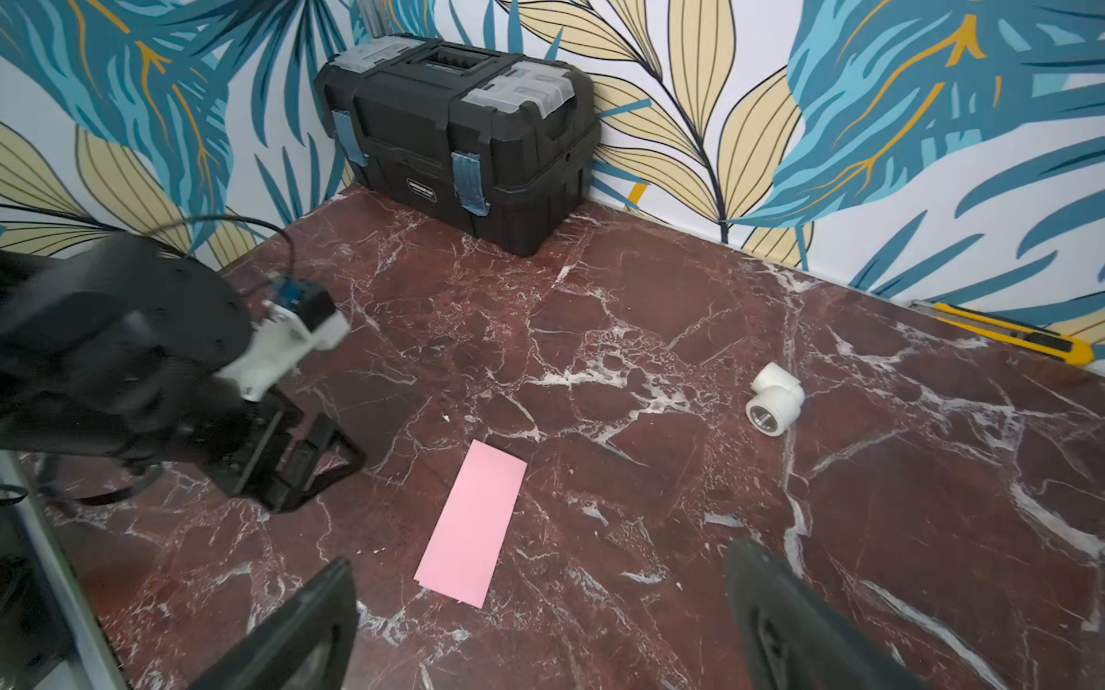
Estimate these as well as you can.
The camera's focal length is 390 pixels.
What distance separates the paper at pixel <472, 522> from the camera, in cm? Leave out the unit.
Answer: 36.1
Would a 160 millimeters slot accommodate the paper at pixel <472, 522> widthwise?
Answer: yes
